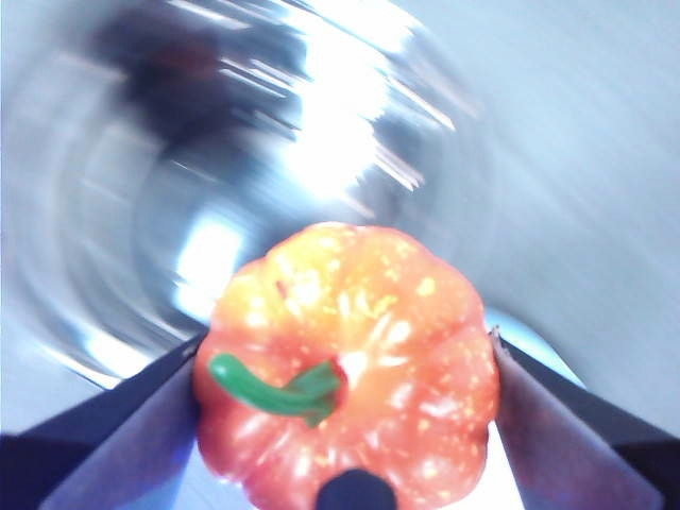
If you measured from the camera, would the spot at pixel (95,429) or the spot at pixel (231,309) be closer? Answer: the spot at pixel (95,429)
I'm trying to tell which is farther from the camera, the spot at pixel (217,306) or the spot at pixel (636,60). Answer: the spot at pixel (636,60)
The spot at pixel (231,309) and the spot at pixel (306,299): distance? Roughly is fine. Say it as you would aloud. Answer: two centimetres
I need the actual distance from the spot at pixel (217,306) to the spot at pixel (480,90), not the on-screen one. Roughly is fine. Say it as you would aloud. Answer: thirty-six centimetres
